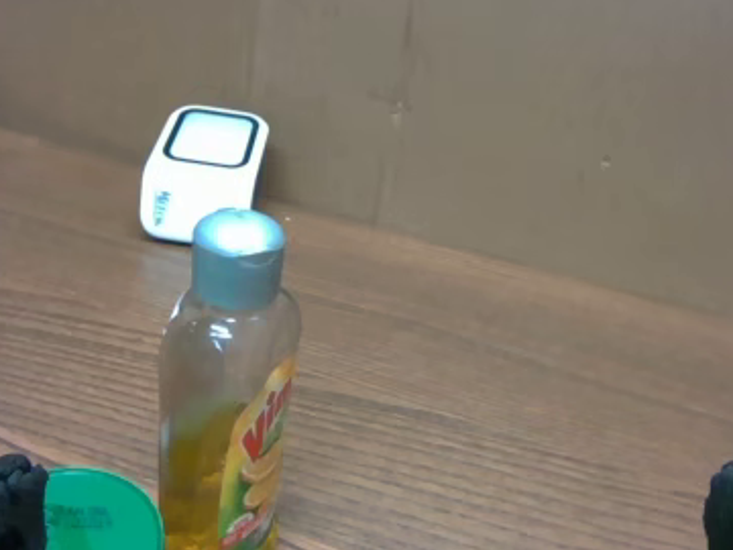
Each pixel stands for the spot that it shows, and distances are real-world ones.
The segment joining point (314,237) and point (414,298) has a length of 12.8 cm.
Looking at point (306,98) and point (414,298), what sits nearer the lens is point (414,298).
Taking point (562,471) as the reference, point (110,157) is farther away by 33.3 cm.
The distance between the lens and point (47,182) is 63.6 cm.
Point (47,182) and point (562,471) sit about 52.8 cm from each other.
